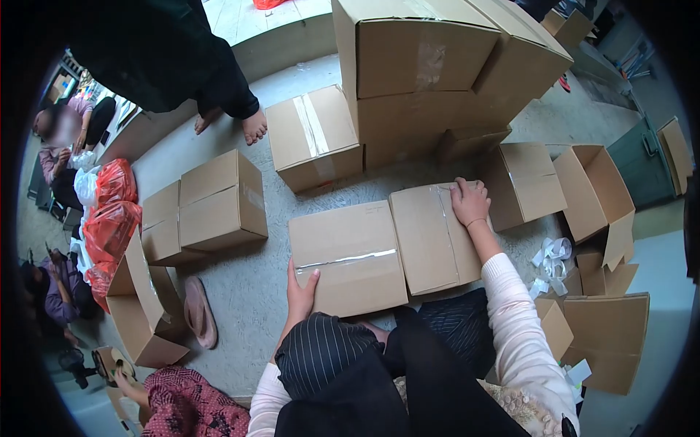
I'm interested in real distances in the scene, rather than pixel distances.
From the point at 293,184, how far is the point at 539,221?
2.855 feet

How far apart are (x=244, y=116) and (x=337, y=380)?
890mm

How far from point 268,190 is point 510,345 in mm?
742

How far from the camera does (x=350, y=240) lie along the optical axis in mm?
476

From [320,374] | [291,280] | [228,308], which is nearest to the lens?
[320,374]

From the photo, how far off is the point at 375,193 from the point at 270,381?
22.46 inches

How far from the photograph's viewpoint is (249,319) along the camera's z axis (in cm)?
61.4

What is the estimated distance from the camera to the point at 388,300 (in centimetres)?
45.1

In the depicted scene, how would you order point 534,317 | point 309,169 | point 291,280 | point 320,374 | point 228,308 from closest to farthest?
point 320,374 → point 534,317 → point 291,280 → point 309,169 → point 228,308

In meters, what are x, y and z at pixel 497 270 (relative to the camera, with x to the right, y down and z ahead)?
(0.246, 0.079, 0.348)

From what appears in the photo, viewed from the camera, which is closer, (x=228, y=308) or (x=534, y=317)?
(x=534, y=317)

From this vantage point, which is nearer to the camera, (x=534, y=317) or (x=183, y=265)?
(x=534, y=317)

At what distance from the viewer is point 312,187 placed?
0.670 metres

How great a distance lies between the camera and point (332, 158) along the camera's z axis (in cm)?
53.2

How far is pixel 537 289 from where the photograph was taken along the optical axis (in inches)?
22.57

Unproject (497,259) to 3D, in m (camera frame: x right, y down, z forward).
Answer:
(0.255, 0.060, 0.363)

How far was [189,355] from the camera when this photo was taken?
58.1 cm

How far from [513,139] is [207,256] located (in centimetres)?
124.6

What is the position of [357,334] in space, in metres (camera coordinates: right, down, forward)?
(-0.005, 0.144, 0.276)

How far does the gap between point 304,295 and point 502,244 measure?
619 mm

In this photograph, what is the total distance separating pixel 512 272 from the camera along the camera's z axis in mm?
331

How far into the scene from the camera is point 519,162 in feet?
1.636

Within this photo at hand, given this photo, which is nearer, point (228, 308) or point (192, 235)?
point (192, 235)
